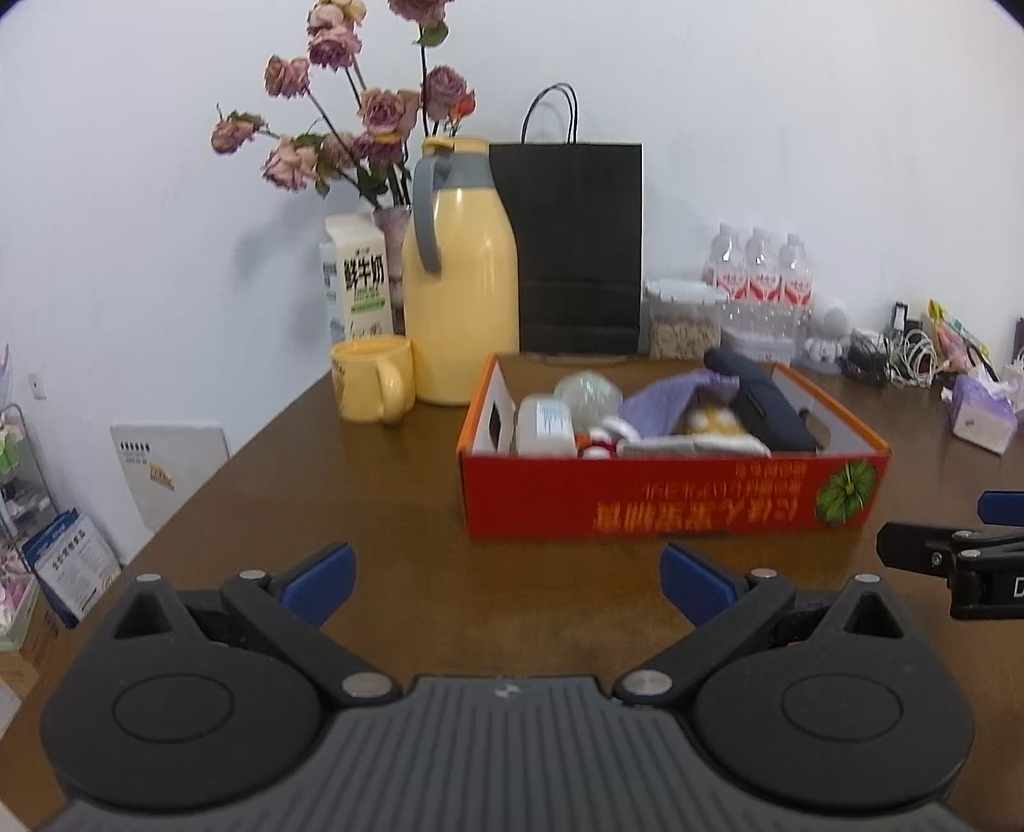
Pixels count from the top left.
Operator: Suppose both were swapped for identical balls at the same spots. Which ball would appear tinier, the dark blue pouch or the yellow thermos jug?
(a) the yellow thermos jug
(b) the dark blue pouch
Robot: a
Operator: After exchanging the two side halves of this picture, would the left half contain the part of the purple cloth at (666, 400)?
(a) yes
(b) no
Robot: a
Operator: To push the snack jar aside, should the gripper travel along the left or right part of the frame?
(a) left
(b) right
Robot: b
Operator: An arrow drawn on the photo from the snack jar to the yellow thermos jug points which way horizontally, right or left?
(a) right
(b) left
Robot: b
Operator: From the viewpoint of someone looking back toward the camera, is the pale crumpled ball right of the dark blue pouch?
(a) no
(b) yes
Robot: b
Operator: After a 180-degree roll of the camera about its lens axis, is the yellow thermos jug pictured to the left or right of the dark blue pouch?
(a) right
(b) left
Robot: a
